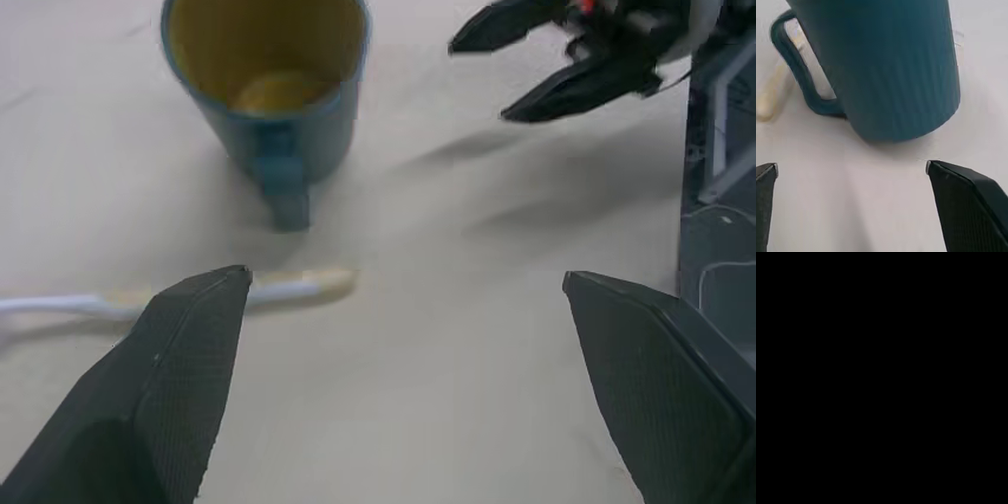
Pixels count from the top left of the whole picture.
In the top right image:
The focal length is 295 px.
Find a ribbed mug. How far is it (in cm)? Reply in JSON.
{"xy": [881, 52], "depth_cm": 13.7}
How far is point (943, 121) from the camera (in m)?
0.167
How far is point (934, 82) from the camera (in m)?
0.153
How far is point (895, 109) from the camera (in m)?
0.157
